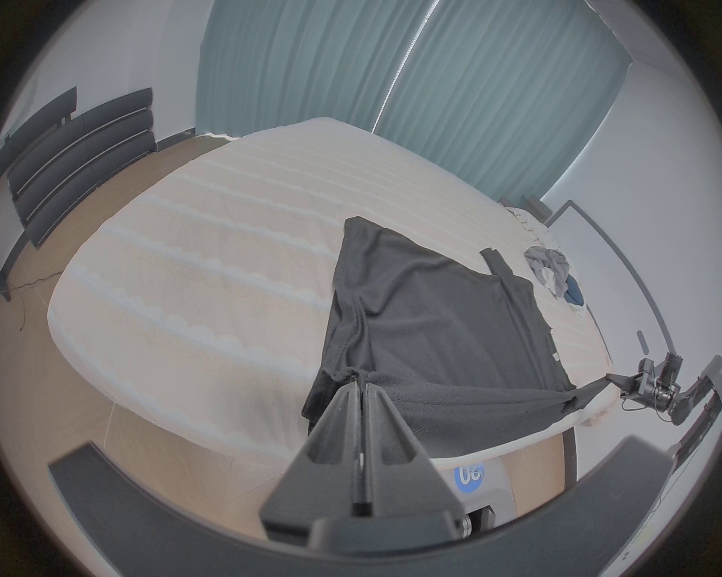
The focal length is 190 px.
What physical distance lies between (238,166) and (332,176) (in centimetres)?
21.3

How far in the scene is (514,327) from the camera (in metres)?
0.316

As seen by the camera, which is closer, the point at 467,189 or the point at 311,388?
the point at 311,388

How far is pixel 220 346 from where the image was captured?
0.483ft

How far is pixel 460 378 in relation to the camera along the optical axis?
21.6 centimetres

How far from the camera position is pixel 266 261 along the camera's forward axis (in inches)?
8.62

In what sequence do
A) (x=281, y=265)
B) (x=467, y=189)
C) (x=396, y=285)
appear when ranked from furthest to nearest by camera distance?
(x=467, y=189)
(x=396, y=285)
(x=281, y=265)

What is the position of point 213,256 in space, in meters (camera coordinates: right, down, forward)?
(-0.171, -0.038, 0.194)

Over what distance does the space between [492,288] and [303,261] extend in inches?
14.48

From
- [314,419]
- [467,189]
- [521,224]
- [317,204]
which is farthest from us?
[521,224]

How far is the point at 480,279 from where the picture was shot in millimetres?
360

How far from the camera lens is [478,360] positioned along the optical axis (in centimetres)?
24.1

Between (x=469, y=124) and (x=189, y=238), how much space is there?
1784mm

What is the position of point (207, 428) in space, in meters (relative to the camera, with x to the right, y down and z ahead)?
(-0.119, 0.109, 0.107)

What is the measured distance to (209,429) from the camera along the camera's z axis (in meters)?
0.107

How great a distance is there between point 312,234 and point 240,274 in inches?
4.75

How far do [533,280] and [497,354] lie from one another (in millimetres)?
509

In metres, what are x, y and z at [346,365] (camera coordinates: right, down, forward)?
(-0.012, 0.071, 0.175)

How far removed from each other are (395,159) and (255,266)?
0.810 m

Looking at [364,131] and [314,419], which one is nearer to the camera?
[314,419]

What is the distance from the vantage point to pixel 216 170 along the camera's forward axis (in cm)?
29.3

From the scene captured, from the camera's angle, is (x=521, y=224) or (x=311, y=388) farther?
(x=521, y=224)

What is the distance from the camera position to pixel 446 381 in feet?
0.681
